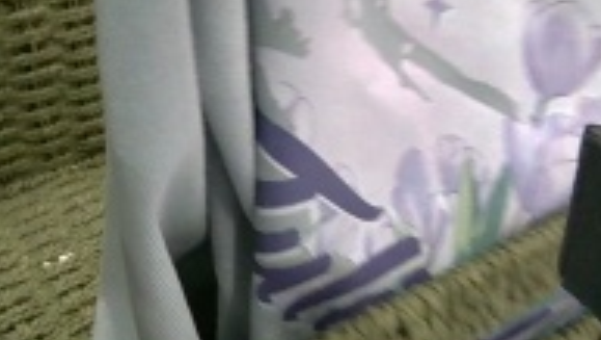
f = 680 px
please estimate depth for the hanging cloth seen at (294, 51)

0.131 m

How far off is the point at (54, 223) from whoever took this picture?

0.331 m

Let me know the depth of the point at (393, 254).

0.151 m

Straight-line distance, the hanging cloth seen at (294, 51) to the point at (393, 254)?

0.050 m

What's the depth to the point at (574, 210)?

0.102 m

